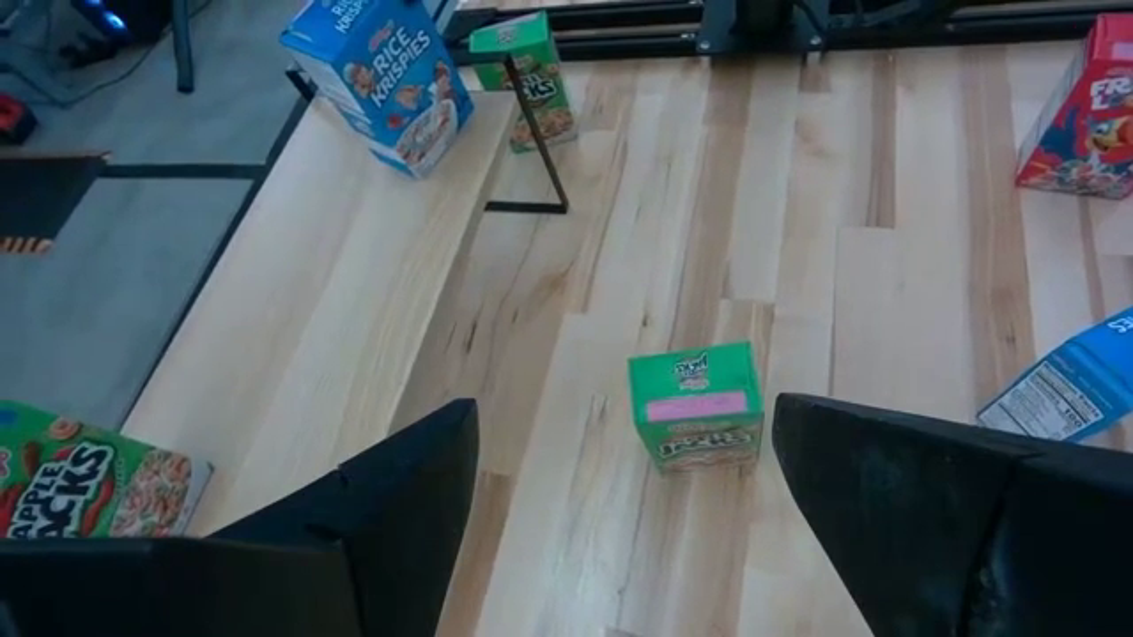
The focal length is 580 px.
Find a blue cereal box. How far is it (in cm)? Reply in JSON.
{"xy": [363, 43], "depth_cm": 32.6}
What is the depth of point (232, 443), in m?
0.349
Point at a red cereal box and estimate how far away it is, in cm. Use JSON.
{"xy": [1075, 153], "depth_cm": 42.1}
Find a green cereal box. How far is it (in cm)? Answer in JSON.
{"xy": [694, 386], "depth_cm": 32.4}
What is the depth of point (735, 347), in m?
0.330
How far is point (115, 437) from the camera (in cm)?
28.3
